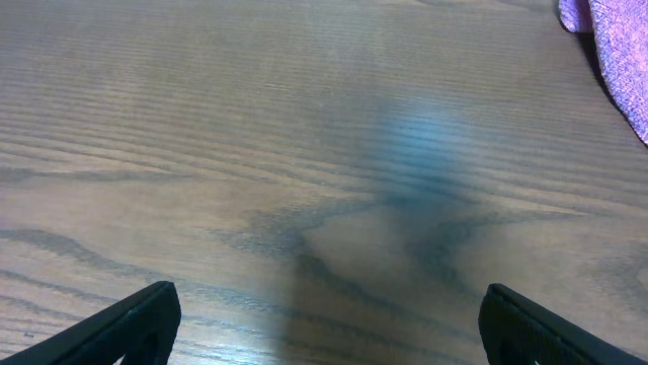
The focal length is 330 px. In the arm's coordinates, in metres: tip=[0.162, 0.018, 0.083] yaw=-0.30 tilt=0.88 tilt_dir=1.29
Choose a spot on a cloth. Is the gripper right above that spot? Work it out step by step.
Cloth: at (619, 51)
Spot straight below the gripper: (328, 314)
Error right in the image ~ 0.219 m
Error up in the image ~ 0.186 m
Image right, in the arm's axes = (cos(yaw), sin(yaw)) = (cos(-0.30), sin(-0.30)) = (0.955, -0.296)
Image up, in the arm's axes = (-sin(yaw), cos(yaw)) = (0.296, 0.955)
Move = error right * image right + error up * image up = 0.219 * (0.955, -0.296) + 0.186 * (0.296, 0.955) = (0.264, 0.113) m
Goal = tip + move = (0.162, 0.018) + (0.264, 0.113) = (0.426, 0.131) m
Distance to move = sqrt(0.264**2 + 0.113**2) = 0.287 m
Lined up (within 0.02 m)? 0.287 >= 0.02, so no
